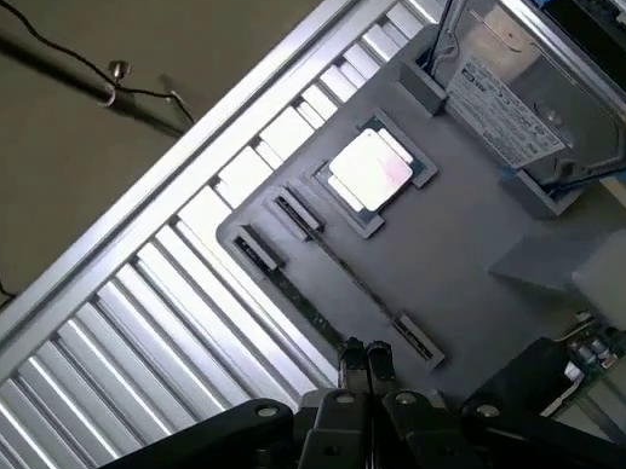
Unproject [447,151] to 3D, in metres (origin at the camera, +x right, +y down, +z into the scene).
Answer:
(0.087, -0.054, 0.306)

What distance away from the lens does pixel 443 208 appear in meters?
0.30

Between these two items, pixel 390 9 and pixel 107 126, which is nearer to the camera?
pixel 390 9

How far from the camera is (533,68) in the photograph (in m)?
0.18

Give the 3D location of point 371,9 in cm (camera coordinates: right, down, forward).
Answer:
(4.0, -15.5, 32.3)

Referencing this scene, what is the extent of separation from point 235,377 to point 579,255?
232mm

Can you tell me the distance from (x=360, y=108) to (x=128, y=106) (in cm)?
35.9

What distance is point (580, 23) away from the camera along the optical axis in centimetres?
15.8

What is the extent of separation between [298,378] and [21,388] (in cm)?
20.1

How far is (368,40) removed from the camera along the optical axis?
0.32m

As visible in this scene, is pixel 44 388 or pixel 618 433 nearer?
pixel 618 433

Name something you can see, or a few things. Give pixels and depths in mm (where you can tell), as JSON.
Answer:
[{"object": "loose cable", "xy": [58, 47]}, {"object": "bare floor", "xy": [121, 6], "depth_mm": 1230}]

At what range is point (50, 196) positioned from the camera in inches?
48.99

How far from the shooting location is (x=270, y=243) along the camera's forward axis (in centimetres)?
31.9

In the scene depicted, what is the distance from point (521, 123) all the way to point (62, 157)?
1273mm

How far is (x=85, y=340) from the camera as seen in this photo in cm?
33.9

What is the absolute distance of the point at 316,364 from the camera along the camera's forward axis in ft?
1.05

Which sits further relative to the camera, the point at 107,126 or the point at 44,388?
the point at 107,126
